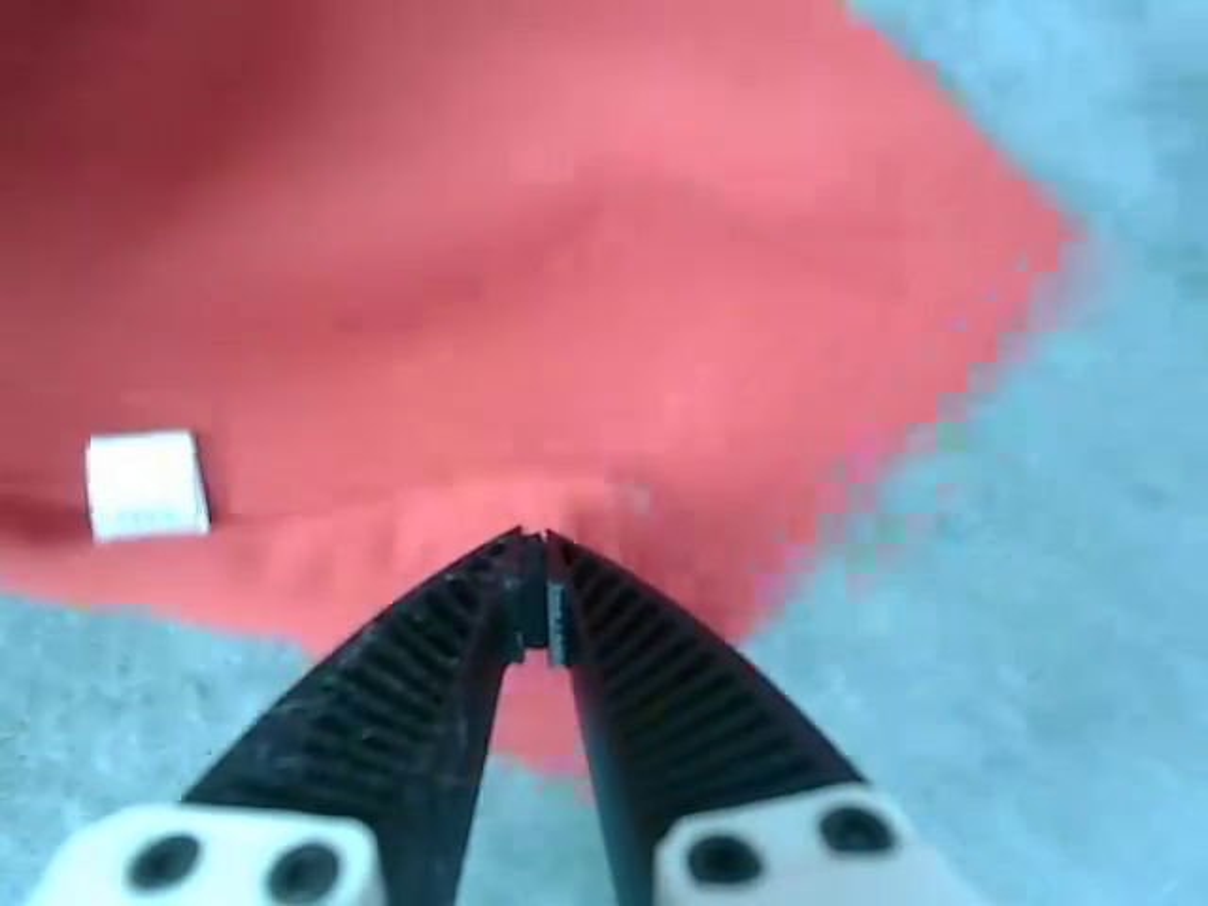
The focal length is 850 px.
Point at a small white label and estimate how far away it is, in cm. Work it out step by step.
Position in the image: (144, 476)
Edges: (87, 490), (201, 481)
Span in pixels = √((201 − 87)² + (490 − 481)²) = 114 px
Real span ≈ 2.0 cm
Distance from the camera = focal length × real span ÷ span in pixels = 850 × 2.0 ÷ 114 = 14.9 cm
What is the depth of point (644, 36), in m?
0.138
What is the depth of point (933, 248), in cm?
15.4
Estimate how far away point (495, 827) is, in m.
0.200
